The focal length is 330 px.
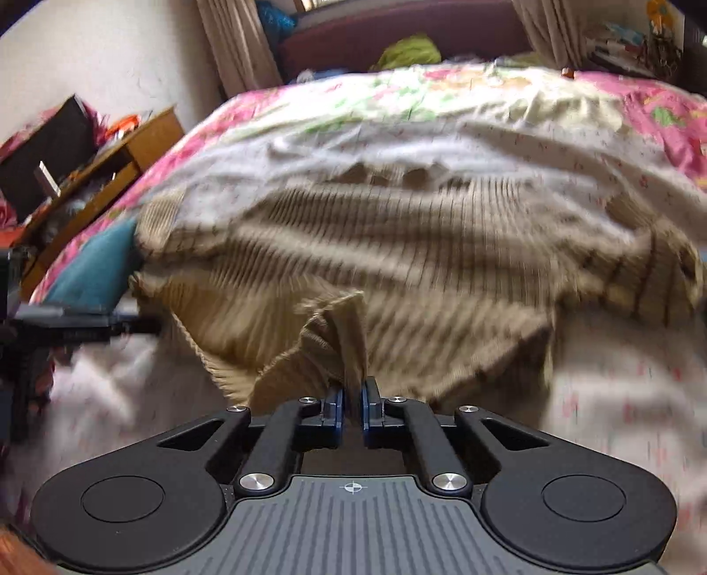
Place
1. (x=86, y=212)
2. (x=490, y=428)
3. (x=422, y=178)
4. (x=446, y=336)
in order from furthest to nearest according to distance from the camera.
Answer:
(x=86, y=212) > (x=422, y=178) > (x=446, y=336) > (x=490, y=428)

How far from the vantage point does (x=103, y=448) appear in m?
0.244

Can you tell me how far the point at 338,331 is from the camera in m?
0.140

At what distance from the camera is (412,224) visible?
31.9 centimetres

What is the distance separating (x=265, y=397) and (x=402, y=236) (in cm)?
22.1

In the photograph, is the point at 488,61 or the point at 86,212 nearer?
the point at 86,212

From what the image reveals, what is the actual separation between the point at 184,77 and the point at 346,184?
230.9cm

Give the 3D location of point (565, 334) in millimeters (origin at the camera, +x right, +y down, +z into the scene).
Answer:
(165, 22, 219)

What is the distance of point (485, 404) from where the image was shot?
0.658ft

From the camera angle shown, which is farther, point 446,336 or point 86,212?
point 86,212

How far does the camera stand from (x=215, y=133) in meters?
0.981

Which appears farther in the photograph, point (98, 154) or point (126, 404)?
point (98, 154)

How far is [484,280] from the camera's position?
10.24 inches

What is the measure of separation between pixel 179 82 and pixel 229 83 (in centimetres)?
38.9

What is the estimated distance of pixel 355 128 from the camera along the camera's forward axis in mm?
570

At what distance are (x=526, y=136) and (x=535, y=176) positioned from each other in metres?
0.098

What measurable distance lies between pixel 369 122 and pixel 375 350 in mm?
493

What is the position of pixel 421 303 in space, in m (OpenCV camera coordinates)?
(0.055, -0.003, 0.268)

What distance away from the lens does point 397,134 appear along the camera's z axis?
0.522m

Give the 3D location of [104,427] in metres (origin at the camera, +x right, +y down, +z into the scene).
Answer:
(-0.270, 0.130, 0.261)

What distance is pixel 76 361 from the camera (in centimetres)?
33.6

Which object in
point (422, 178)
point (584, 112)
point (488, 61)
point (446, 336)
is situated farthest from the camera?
point (488, 61)

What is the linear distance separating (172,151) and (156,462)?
1259 millimetres
